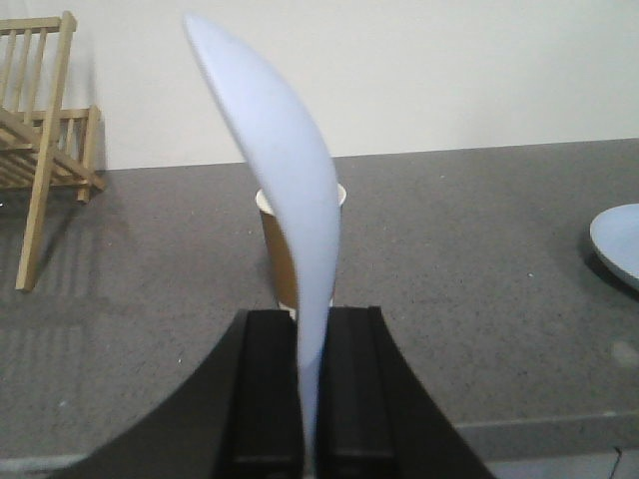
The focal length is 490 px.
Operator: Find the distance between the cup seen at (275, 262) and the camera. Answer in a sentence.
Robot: Relative to the camera, the cup seen at (275, 262) sits at a depth of 49 centimetres.
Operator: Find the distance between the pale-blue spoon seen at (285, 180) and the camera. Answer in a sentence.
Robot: Relative to the camera, the pale-blue spoon seen at (285, 180) sits at a depth of 10 centimetres.
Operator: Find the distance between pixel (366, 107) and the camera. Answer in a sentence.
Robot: Relative to the camera, pixel (366, 107) sits at a depth of 87 centimetres.
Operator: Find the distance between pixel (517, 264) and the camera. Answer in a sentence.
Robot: Relative to the camera, pixel (517, 264) sits at a depth of 58 centimetres.
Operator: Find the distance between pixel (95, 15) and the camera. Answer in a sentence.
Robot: Relative to the camera, pixel (95, 15) sits at a depth of 78 centimetres.
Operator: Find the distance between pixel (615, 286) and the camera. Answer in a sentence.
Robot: Relative to the camera, pixel (615, 286) sits at a depth of 54 centimetres.
